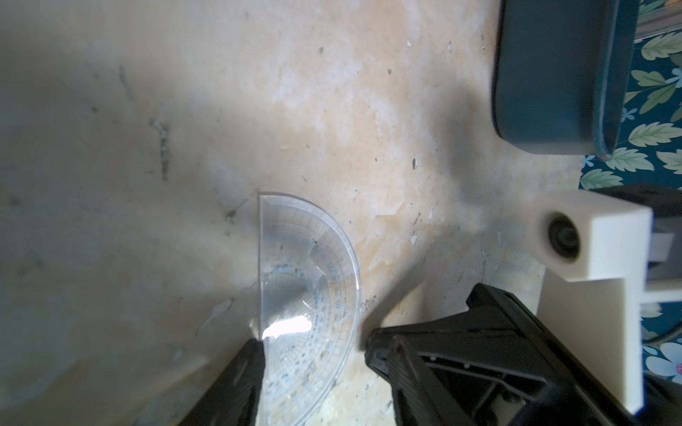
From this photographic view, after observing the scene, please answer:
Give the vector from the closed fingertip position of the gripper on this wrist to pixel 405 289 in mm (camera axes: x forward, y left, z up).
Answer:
(47, -45, 8)

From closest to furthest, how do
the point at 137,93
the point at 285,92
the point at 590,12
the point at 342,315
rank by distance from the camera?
1. the point at 137,93
2. the point at 285,92
3. the point at 342,315
4. the point at 590,12

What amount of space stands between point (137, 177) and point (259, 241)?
0.038 meters

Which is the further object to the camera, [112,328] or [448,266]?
[448,266]

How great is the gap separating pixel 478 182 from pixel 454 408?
165mm

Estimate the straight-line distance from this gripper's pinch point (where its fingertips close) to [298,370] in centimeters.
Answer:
1.7

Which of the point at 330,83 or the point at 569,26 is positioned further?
the point at 569,26

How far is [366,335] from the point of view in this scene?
0.125m

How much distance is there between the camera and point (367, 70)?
10.7 cm

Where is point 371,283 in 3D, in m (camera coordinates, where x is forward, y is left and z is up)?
(0.122, -0.021, -0.033)

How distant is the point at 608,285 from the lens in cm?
9.3

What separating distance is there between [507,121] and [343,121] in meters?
0.173

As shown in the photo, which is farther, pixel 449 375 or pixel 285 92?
pixel 449 375

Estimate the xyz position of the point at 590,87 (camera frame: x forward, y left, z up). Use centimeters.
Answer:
(15.9, -17.4, 8.0)

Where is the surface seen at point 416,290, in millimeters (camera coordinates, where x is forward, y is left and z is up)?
(149, -54, -45)

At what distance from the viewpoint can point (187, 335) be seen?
73mm

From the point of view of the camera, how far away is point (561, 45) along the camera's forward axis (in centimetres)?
16.5

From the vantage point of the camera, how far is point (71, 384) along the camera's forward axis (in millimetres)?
61

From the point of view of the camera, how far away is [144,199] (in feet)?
0.216

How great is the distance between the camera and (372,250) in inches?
4.71

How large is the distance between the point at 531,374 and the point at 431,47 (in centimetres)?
15.6

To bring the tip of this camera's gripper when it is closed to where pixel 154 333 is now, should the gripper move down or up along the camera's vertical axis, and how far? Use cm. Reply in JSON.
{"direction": "up", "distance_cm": 1.9}

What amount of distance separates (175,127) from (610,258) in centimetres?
15.0

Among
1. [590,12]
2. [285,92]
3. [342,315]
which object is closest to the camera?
[285,92]

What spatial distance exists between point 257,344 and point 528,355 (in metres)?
0.117

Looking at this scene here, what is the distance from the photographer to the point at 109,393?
0.215 feet

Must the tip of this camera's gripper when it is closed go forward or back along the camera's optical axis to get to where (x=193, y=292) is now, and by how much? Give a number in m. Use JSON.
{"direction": "back", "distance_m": 0.022}
